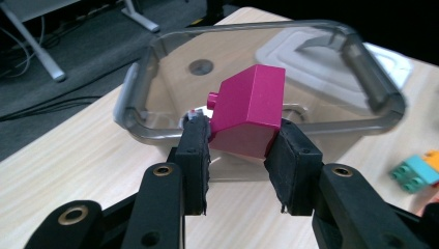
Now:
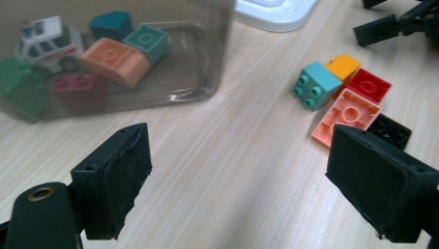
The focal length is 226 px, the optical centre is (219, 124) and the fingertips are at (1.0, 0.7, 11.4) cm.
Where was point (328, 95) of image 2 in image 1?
[428, 185]
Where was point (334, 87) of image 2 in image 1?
[435, 180]
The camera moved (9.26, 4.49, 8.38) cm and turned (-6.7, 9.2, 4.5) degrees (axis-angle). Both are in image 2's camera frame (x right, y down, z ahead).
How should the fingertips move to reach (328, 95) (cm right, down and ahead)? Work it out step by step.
Match in image 1: (428, 185)
Lens distortion: small
Corrected for the turn = (428, 185) rotated by (6.7, -9.2, -4.5) degrees = (368, 139)
Shift in y = 139 - 95 = 44 px
Pixels from centre = 139 - 124 = 15 px
Depth = (focal length * move down - pixels from centre * move ahead) / shift = (226 * 4.49 - 15 * 8.38) / 44 = (1014.74 - 125.7) / 44 = 889.04 / 44 = 20.2 cm
Right of the camera = (x - centre x) * depth / focal length = (328 - 219) * 20.2 / 226 = 9.7 cm
Down from the camera = (y - centre y) * depth / focal length = (95 - 124) * 20.2 / 226 = -2.6 cm
Offset = (right, down, depth) - fingertips = (9.7, -2.6, 20.2) - (1.0, 0.7, 11.4) = (8.7, -3.3, 8.8) cm
Between the fingers? no
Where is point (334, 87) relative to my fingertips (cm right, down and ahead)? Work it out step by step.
Match in image 1: (435, 180)
Lens distortion: small
Corrected for the turn = (435, 180) rotated by (6.7, -9.2, -4.5) degrees = (374, 134)
Shift in y = 134 - 87 = 47 px
Pixels from centre = 134 - 124 = 10 px
Depth = (focal length * move down - pixels from centre * move ahead) / shift = (226 * 4.49 - 10 * 8.38) / 47 = (1014.74 - 83.8) / 47 = 930.94 / 47 = 19.8 cm
Right of the camera: about 10.3 cm
Down from the camera: about -3.2 cm
Offset = (right, down, depth) - fingertips = (10.3, -3.2, 19.8) - (1.0, 0.7, 11.4) = (9.3, -3.9, 8.4) cm
Between the fingers? no
